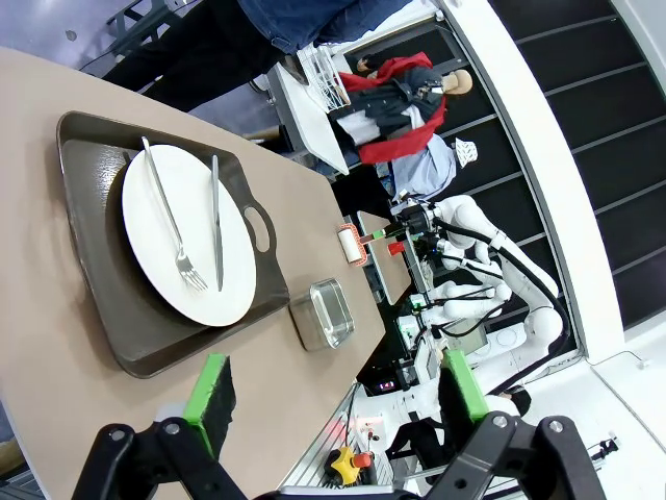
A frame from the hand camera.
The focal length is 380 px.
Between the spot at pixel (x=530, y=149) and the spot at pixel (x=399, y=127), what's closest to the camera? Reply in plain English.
The nearer one is the spot at pixel (x=399, y=127).
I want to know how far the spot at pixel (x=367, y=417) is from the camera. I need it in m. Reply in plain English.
Roughly 1.112 m from the viewpoint.
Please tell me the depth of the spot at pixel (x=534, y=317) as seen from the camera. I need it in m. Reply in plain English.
I'd say 1.027 m.
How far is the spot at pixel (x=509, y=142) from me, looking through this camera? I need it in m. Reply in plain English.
About 4.319 m from the camera.
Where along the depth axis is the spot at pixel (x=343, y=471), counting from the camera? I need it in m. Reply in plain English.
0.839 m.
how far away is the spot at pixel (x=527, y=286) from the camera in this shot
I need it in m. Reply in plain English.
Roughly 1.041 m from the viewpoint.
